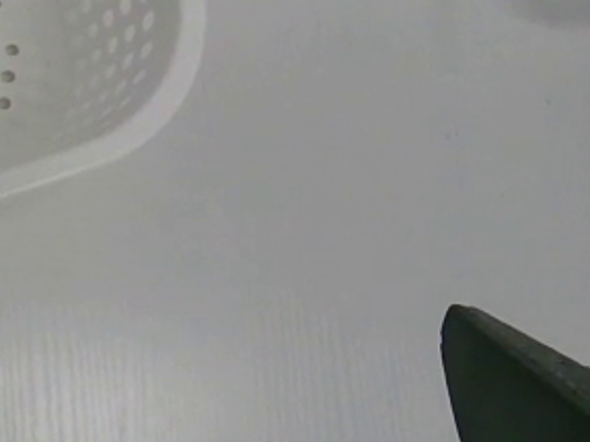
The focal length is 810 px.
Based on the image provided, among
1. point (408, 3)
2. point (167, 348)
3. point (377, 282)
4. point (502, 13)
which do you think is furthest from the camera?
point (502, 13)

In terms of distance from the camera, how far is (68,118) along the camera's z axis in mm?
314

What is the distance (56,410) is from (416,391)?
0.611 feet

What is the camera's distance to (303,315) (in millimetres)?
383

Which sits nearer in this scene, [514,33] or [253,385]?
[253,385]

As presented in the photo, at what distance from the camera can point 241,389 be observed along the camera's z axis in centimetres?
35.6

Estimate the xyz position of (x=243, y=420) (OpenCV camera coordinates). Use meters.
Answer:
(-0.025, 0.090, 0.354)

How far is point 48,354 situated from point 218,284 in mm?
85

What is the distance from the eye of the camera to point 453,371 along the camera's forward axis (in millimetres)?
146

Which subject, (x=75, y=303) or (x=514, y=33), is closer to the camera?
(x=75, y=303)

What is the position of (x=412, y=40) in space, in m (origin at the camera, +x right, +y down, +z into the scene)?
(0.065, -0.103, 0.472)

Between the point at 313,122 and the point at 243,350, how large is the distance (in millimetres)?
126

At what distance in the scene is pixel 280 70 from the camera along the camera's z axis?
411 millimetres

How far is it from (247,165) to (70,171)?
0.149 m

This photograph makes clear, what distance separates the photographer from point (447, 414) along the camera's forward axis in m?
0.419

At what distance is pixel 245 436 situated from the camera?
352mm

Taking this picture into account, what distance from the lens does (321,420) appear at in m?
0.376
